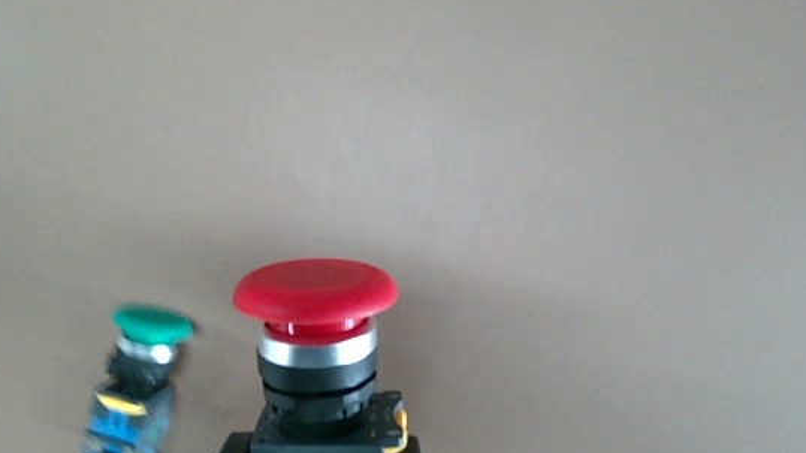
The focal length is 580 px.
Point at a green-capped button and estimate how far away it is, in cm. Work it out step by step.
Location: (148, 325)
Edge pixels: (117, 325), (192, 325)
Span in pixels = 192 - 117 = 75 px
Actual span ≈ 3.5 cm
Depth = focal length × actual span / span in pixels = 580 × 3.5 / 75 = 27.1 cm
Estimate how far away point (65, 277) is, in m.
0.306
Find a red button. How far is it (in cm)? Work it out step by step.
Location: (319, 301)
Edge pixels: (234, 300), (395, 300)
Span in pixels = 395 - 234 = 161 px
Actual span ≈ 3.7 cm
Depth = focal length × actual span / span in pixels = 580 × 3.7 / 161 = 13.3 cm
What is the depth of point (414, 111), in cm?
29.1
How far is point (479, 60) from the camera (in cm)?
28.8
